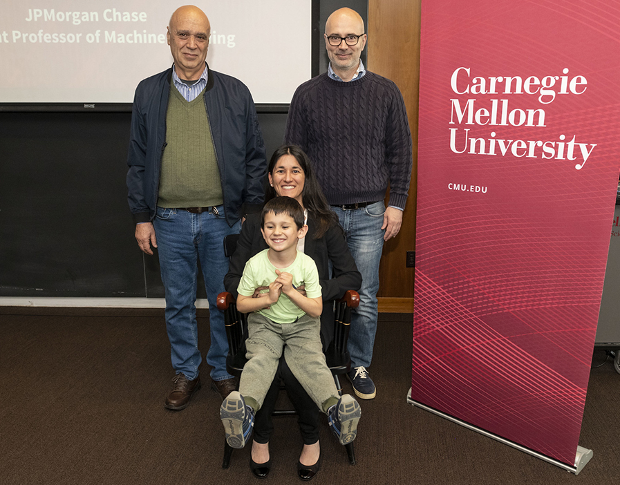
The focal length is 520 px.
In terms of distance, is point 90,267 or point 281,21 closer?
point 281,21

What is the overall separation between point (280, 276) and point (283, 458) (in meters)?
0.85

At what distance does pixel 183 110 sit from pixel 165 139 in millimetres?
164

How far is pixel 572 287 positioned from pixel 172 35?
201cm

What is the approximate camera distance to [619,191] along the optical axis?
2607mm

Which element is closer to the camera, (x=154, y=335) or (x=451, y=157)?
(x=451, y=157)

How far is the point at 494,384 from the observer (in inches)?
91.0

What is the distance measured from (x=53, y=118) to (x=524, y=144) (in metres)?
3.08

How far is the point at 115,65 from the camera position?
3371 millimetres

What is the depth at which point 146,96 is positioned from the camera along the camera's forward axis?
7.96 feet

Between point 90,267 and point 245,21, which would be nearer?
point 245,21

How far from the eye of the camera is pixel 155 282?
12.8 feet

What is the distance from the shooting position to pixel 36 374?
9.75 feet

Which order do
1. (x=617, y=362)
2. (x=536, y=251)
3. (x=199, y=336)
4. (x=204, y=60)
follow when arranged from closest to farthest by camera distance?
1. (x=536, y=251)
2. (x=204, y=60)
3. (x=617, y=362)
4. (x=199, y=336)

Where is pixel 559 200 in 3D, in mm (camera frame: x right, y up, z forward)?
(945, 161, 1974)

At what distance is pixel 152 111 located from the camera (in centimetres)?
242

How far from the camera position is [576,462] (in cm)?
213

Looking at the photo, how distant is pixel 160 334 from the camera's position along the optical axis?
138 inches

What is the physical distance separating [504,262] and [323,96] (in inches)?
44.0

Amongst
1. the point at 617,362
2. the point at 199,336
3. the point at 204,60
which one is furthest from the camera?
the point at 199,336

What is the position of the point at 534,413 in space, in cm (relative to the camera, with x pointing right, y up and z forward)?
(95, -73, 221)

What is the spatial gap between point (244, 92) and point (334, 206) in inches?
27.9

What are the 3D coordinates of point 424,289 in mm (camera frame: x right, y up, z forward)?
(543, -222, 2483)
